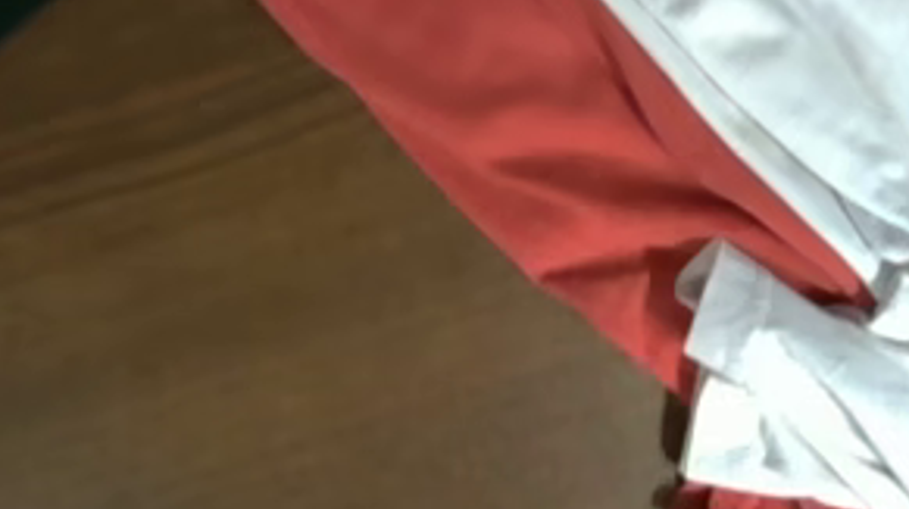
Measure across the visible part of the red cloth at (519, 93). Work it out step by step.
Real size: about 7.4 cm
Edges: (435, 181), (602, 7)
Size in the image = sqrt((602 - 435)^2 + (181 - 7)^2) = 241 px
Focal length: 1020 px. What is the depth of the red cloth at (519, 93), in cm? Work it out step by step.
Depth = focal length * real size / size in the image = 1020 * 7.4 / 241 = 31.3 cm
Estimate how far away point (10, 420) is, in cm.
34.7
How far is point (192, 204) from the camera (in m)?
0.327
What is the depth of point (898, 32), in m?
0.309
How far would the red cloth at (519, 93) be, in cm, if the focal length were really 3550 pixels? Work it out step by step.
Depth = focal length * real size / size in the image = 3550 * 7.4 / 241 = 109.0 cm
